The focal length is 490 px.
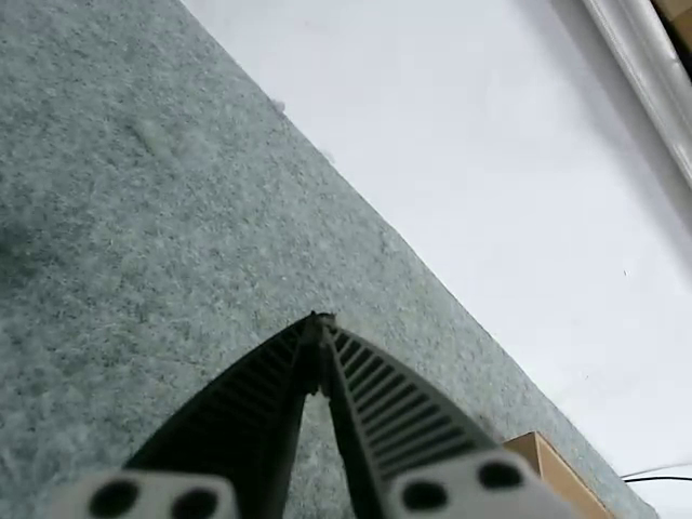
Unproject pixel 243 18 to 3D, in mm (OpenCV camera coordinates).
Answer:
(-84, -200, 407)

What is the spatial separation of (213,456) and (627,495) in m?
0.76

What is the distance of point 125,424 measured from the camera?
0.19 meters

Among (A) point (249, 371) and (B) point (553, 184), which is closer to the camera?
(A) point (249, 371)

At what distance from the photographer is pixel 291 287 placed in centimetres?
31.9

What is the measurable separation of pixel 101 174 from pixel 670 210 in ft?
1.55

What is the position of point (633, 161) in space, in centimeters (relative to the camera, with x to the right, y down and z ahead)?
(25.3, -8.6, 43.1)

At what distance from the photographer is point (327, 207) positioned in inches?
16.44

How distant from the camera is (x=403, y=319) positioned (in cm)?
41.7

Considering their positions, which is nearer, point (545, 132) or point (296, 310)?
point (296, 310)

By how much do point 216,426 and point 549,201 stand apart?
0.44m

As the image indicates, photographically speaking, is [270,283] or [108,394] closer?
[108,394]

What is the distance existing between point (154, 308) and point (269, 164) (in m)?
0.18

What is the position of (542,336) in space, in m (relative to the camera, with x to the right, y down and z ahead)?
(0.225, 0.088, 0.558)

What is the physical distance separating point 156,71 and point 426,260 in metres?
0.31

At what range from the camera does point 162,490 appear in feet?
0.24

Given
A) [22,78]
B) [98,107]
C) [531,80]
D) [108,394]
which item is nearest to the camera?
[108,394]

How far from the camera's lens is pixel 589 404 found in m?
0.61

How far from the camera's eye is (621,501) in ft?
2.05

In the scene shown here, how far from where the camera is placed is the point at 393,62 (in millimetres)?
411

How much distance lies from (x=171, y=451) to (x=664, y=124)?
0.44 m

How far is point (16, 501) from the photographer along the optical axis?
0.15 m

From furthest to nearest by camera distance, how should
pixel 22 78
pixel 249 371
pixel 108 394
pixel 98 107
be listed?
pixel 98 107, pixel 22 78, pixel 108 394, pixel 249 371
